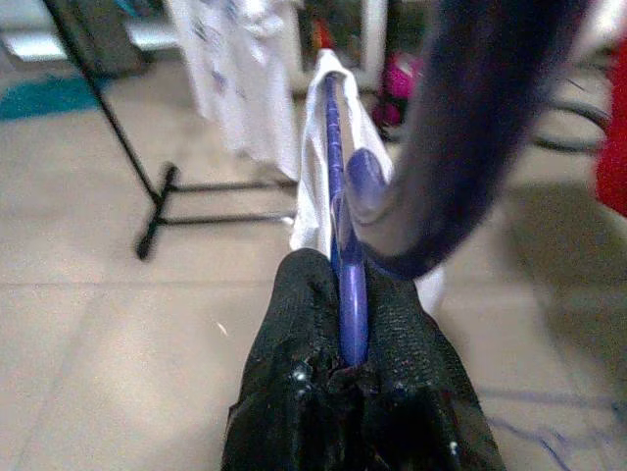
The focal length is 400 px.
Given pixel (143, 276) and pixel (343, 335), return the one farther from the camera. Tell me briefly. Pixel (143, 276) is the farther one.
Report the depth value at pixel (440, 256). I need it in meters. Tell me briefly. 0.061 m from the camera.
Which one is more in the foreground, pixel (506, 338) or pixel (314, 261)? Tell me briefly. Pixel (314, 261) is in front.
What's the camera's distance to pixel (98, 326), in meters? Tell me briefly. It's 0.954 m away.
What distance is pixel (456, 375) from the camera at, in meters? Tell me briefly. 0.062 m from the camera.
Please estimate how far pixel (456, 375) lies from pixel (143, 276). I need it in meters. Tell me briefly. Somewhere around 1.082 m.
